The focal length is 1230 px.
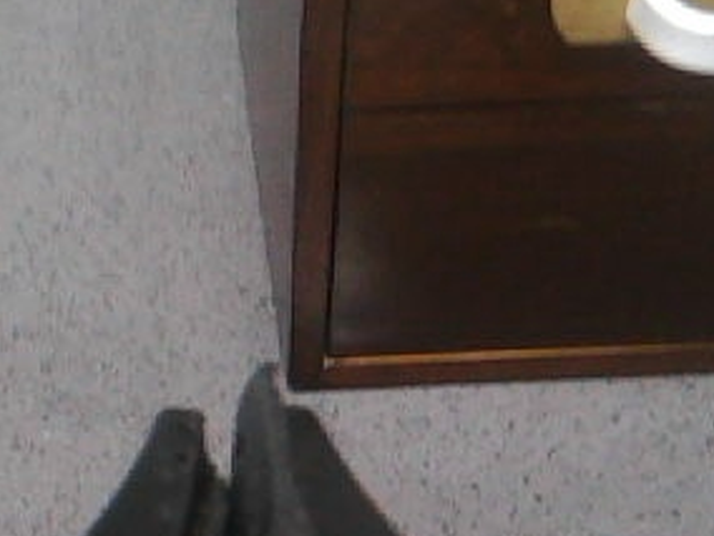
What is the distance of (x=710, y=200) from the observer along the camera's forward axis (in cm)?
39.1

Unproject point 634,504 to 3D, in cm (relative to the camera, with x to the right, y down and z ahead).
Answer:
(8.6, 7.3, 39.8)

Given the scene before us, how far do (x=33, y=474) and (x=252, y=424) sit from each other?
0.296m

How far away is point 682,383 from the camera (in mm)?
439

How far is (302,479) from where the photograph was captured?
0.318 ft

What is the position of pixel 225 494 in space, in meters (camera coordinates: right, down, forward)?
(-0.012, 0.021, 0.115)

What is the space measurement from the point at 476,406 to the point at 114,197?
0.585 feet

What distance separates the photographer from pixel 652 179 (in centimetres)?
38.3

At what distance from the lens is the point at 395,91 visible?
352mm

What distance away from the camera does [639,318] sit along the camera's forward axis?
0.422m

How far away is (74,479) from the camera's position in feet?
1.280

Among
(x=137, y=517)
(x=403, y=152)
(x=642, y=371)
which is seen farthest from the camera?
(x=642, y=371)

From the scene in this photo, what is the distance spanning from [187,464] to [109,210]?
0.408 m

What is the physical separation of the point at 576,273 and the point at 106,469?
0.537 feet

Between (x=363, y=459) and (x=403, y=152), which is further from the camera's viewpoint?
(x=363, y=459)

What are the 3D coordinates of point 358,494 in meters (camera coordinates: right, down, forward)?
(0.000, 0.017, 0.096)

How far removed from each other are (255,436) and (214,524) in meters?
0.011

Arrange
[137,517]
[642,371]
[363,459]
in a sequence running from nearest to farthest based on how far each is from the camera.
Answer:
1. [137,517]
2. [363,459]
3. [642,371]

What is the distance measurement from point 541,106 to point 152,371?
16.5cm

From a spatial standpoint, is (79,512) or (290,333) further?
(290,333)

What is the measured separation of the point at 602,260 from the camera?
0.402 meters

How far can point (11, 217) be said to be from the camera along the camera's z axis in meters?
0.491
